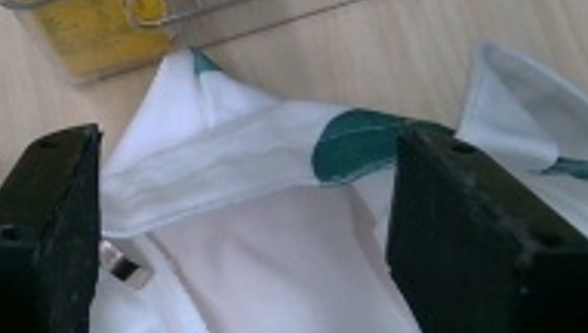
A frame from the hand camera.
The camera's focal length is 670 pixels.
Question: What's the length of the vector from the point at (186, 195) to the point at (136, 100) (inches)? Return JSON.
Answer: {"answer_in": 3.2}

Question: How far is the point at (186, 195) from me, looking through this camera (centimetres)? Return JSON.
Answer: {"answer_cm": 18.1}

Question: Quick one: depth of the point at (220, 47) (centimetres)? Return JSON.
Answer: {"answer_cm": 25.6}

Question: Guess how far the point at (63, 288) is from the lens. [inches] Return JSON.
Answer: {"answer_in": 3.0}

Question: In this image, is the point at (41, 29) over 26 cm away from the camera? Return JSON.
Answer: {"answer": false}

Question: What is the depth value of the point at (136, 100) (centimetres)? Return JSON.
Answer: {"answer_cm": 24.8}

